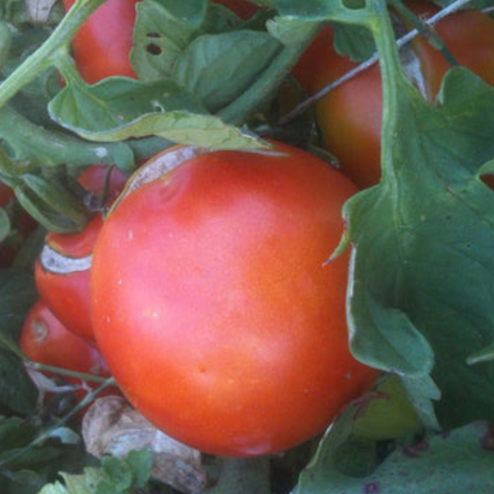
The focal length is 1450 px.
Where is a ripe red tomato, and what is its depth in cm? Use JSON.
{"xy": [228, 300], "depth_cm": 34.5}
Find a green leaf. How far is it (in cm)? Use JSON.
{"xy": [442, 249], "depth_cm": 34.1}
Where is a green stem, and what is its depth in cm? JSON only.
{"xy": [383, 21], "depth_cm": 32.9}
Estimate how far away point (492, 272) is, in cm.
33.5
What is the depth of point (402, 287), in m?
0.348
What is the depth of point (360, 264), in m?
0.333
